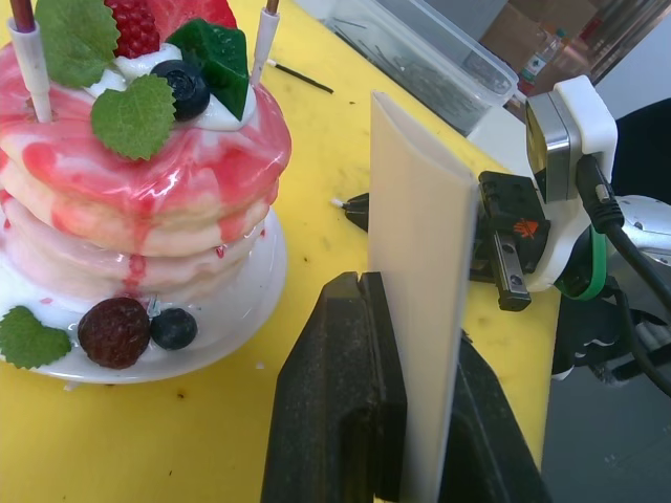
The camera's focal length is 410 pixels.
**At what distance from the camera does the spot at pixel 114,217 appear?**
I'd estimate 94 millimeters.

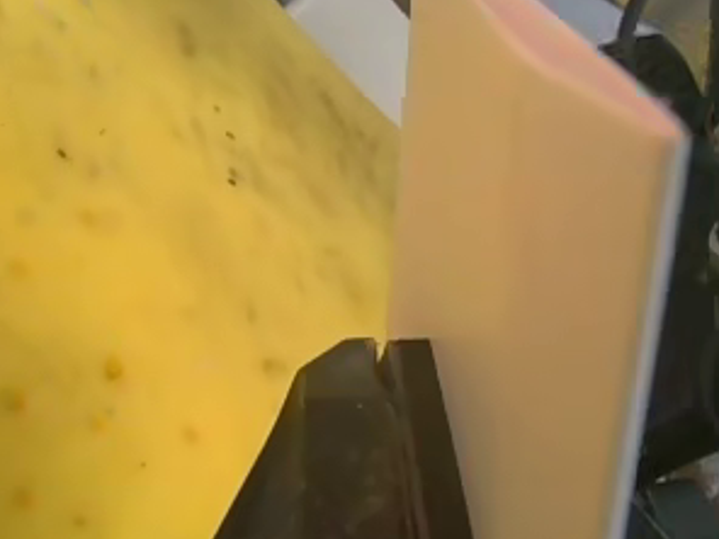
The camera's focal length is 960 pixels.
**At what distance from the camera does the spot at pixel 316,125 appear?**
I'd estimate 341 millimeters.

